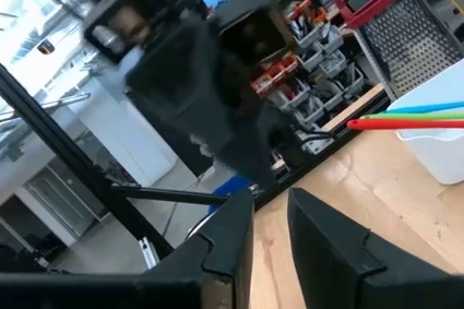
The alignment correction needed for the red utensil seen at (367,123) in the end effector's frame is 0.164 m right and 0.084 m down.
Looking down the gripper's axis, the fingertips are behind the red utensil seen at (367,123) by 0.347 m.
